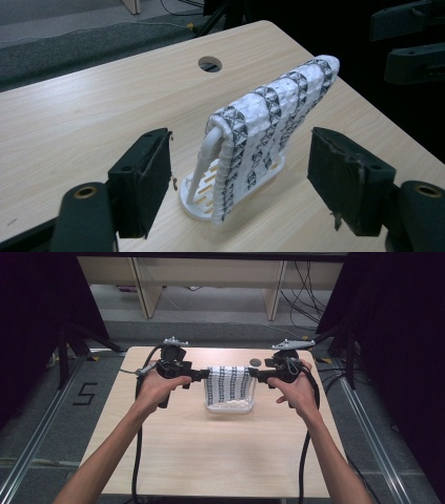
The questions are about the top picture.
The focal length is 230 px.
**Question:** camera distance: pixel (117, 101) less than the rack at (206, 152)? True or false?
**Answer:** False

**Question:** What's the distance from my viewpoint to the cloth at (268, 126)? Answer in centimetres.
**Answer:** Its depth is about 16.2 centimetres.

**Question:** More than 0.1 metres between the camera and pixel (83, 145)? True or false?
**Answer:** True

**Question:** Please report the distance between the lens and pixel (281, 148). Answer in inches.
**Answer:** That's 11.0 inches.

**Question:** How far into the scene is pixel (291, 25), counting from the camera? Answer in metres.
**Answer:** About 1.184 metres.

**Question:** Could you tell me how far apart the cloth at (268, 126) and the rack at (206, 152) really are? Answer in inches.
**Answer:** They're about 1.8 inches apart.

